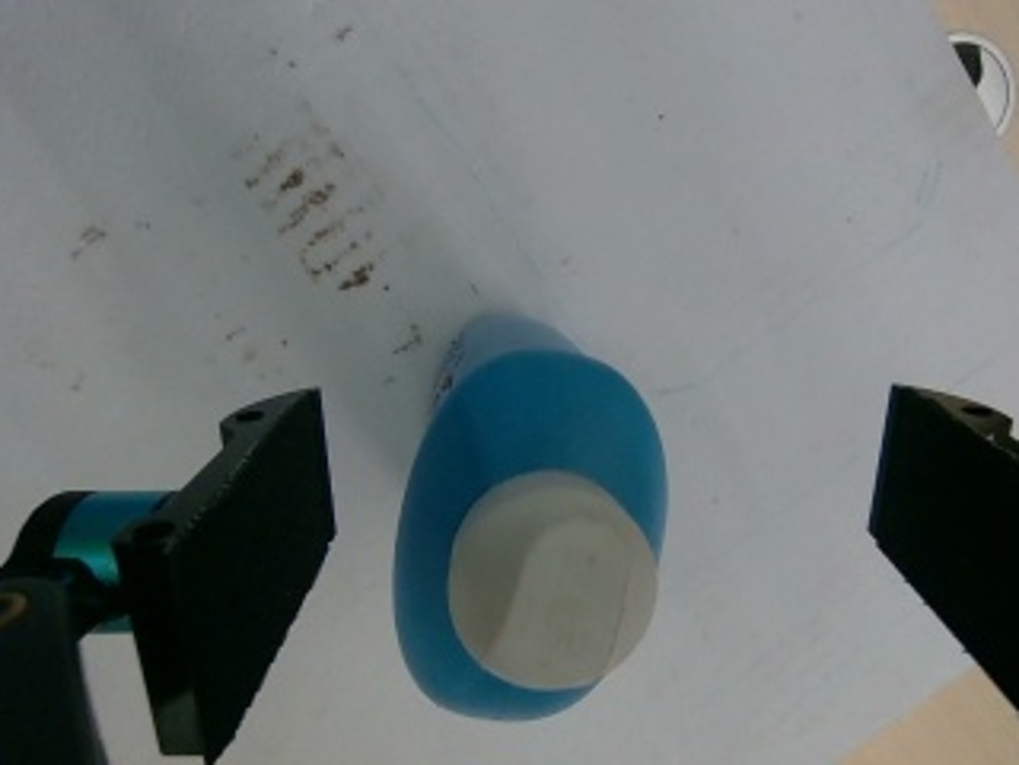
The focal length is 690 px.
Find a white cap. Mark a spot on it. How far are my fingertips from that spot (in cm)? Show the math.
Where the fingertips would meet: at (582, 422), depth: about 11.2 cm
White cap: at (549, 588), depth: about 10.4 cm
Ahead = object depth - fingertip depth = 10.4 - 11.2 = -0.8 cm
Right of the fingertips: about -0.6 cm
Down from the fingertips: about 2.4 cm
Straight-line distance = sqrt(ahead^2 + right^2 + down^2) = sqrt((-0.8)^2 + (-0.6)^2 + 2.4^2) = 2.6 cm
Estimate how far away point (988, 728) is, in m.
0.35
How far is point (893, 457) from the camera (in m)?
0.10
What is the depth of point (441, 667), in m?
0.15
